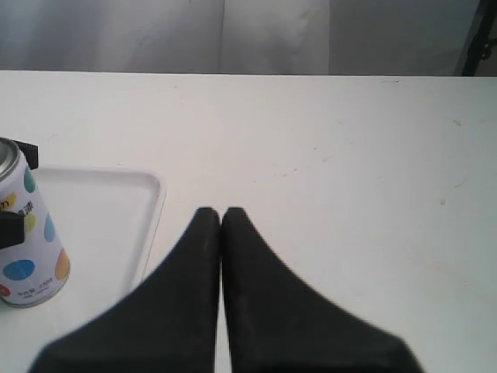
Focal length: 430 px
Input: how far ahead along the gripper direction is the can
Options: 88 millimetres | 180 millimetres
Output: 180 millimetres
Input: In order to align with the can, should the arm translate left or right?
Options: left | right
Output: left
